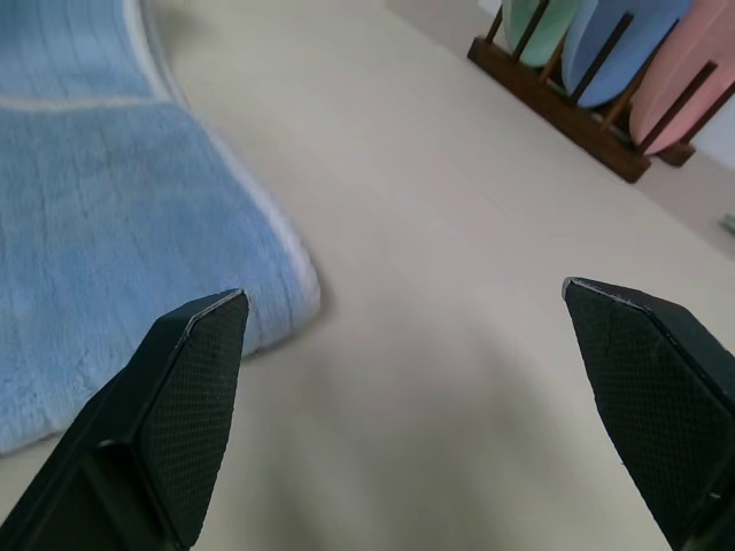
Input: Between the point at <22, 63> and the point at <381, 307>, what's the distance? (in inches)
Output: About 8.5 inches.
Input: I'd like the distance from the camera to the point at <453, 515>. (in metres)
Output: About 0.140 metres.
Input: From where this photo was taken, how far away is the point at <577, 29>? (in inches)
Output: About 14.1 inches.
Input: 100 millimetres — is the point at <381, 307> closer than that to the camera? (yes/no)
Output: No.
